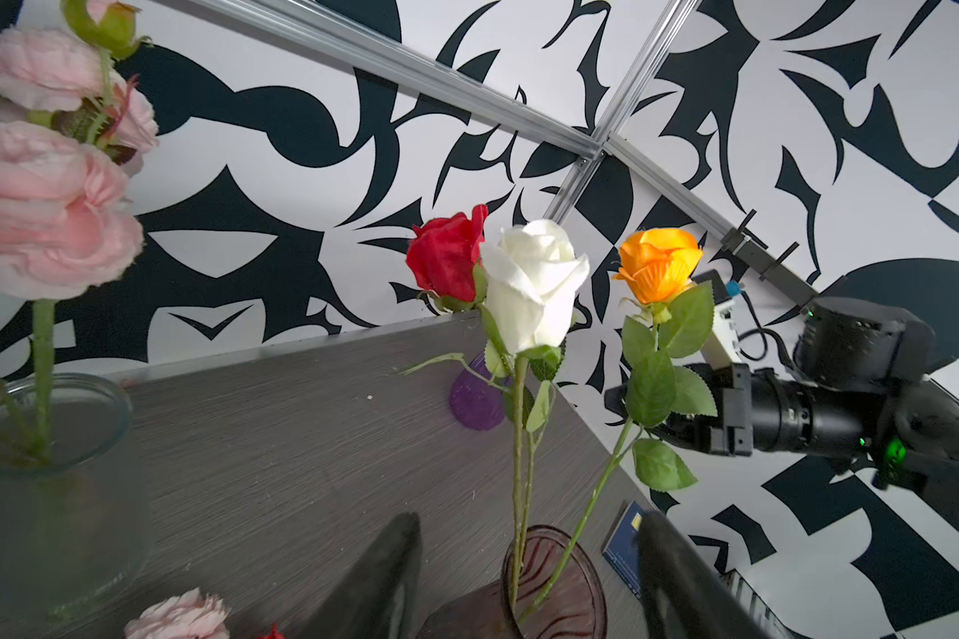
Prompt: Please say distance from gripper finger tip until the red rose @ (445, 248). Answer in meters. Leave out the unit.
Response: 0.160

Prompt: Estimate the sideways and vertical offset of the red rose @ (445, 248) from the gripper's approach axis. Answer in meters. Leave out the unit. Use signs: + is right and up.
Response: -0.043, 0.026

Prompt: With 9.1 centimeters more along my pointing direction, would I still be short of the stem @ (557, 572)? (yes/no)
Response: Yes.

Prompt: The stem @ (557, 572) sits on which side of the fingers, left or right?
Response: right

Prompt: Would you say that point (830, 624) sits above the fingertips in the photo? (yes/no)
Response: No.

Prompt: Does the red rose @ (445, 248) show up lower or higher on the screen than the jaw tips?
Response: Higher.

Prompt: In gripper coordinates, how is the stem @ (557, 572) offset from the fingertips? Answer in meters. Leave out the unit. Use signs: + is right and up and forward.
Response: 0.031, -0.237, 0.136

